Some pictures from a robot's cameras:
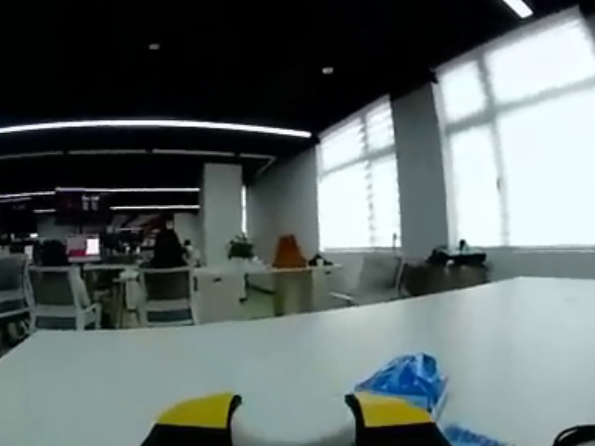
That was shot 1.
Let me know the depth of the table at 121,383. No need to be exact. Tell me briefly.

Somewhere near 0.5 meters.

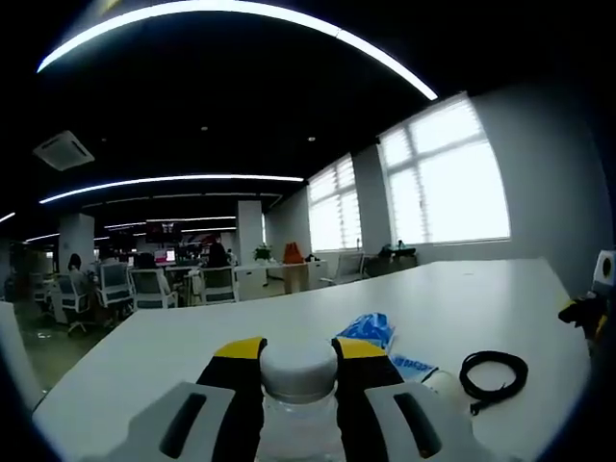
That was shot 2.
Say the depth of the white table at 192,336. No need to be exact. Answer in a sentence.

That's 0.5 meters.

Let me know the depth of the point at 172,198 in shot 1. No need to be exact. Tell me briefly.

About 5.6 meters from the camera.

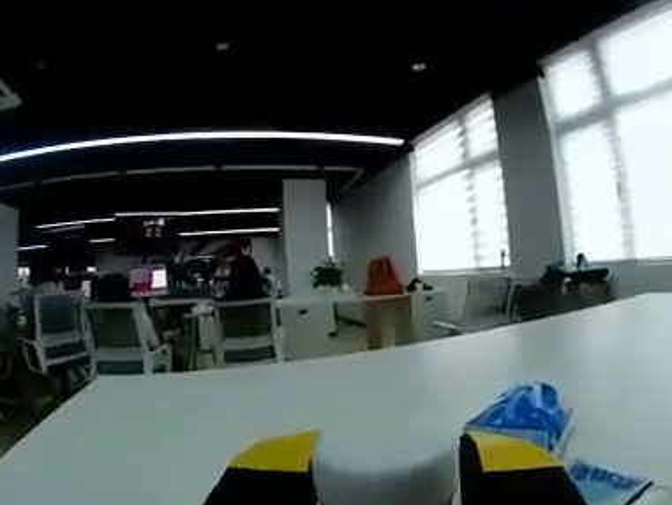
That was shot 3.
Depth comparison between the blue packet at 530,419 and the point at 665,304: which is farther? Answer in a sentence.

The point at 665,304 is farther.

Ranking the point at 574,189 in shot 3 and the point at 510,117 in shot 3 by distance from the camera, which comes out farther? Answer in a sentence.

The point at 510,117 in shot 3, it's more distant.

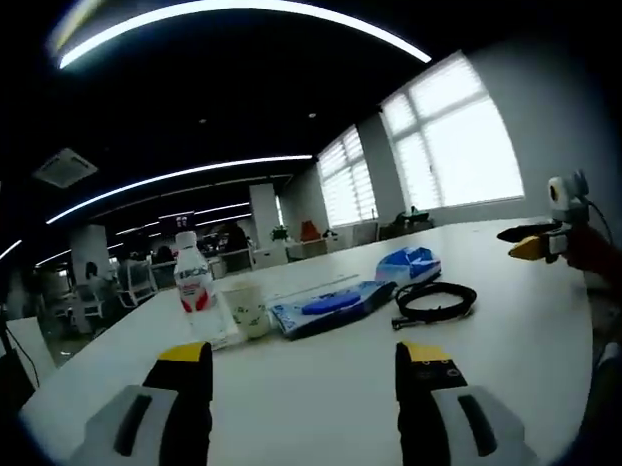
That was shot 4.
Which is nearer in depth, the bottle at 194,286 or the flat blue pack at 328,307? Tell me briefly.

Should be the bottle.

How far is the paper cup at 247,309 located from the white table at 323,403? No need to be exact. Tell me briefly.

roughly 0.2 meters

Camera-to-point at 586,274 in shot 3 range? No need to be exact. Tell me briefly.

Depth: 2.1 meters.

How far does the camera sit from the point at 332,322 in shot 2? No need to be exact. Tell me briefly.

Close to 0.6 meters.

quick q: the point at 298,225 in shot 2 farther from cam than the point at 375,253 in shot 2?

yes

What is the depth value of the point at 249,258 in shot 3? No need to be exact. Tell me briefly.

3.0 meters from the camera.

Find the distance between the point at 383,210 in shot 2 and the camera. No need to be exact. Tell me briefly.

Maybe 3.2 meters.

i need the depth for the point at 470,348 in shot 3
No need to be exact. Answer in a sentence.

That's 0.9 meters.

